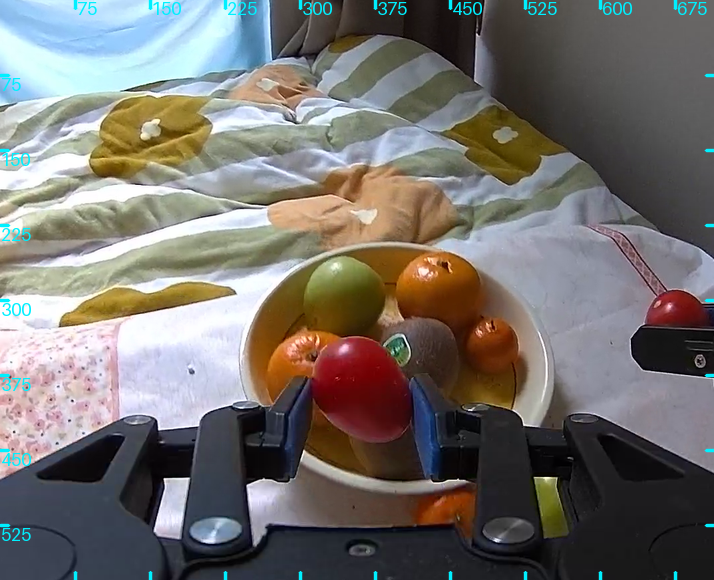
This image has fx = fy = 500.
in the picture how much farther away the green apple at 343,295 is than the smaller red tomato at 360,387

About 18.5 cm

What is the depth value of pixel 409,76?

About 106.2 cm

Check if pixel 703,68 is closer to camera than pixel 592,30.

Yep

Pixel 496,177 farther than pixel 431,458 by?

About 75.5 cm

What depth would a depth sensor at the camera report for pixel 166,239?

About 70.5 cm

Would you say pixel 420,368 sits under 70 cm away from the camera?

Yep

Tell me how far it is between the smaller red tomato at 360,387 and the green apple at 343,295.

About 18.7 cm

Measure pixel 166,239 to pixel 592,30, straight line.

About 101.2 cm

